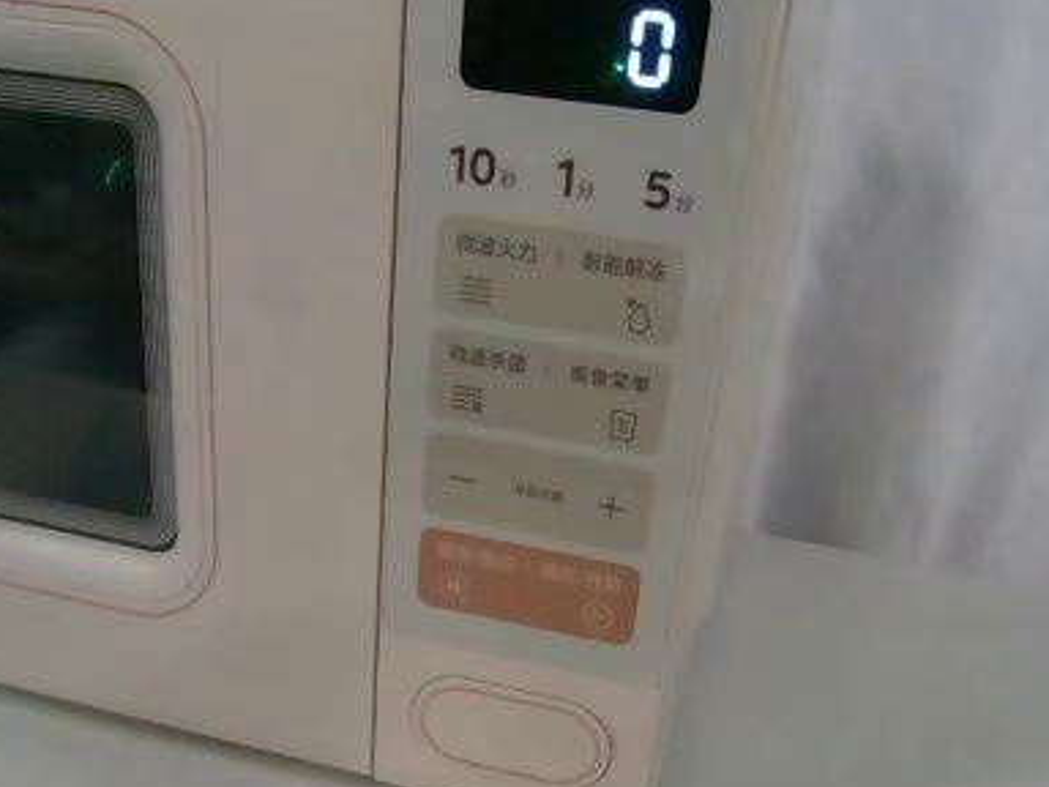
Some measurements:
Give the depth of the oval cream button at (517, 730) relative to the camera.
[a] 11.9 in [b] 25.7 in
a
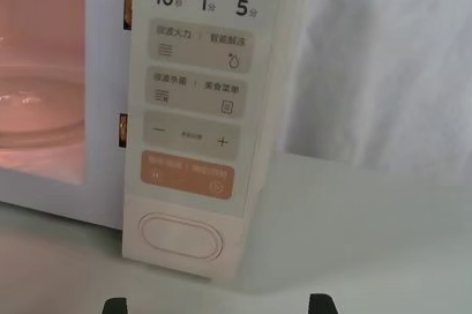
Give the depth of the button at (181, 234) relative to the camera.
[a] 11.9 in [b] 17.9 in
a
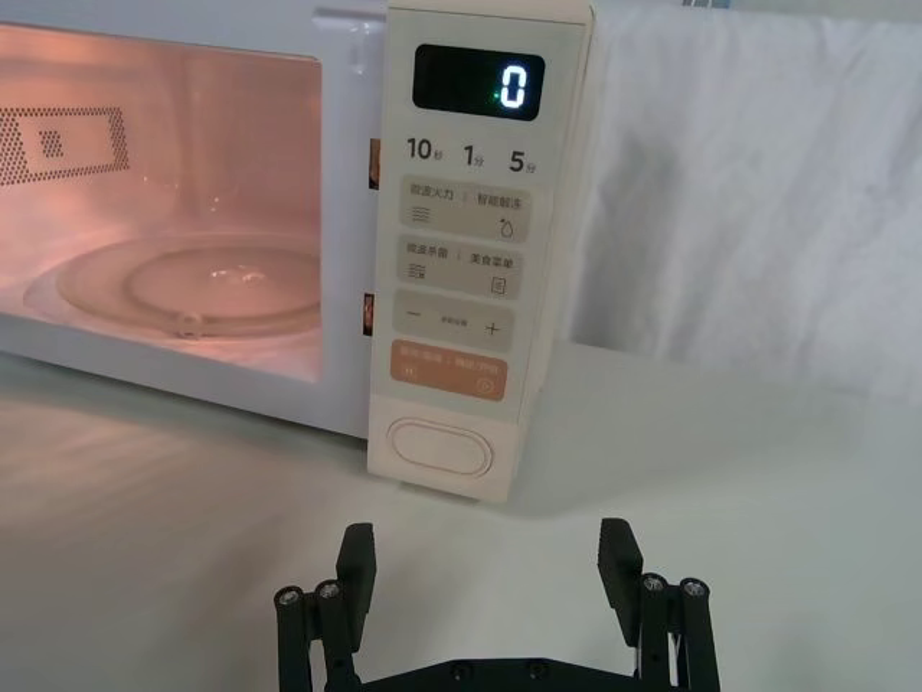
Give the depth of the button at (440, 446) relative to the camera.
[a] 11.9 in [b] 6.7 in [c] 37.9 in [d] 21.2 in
a
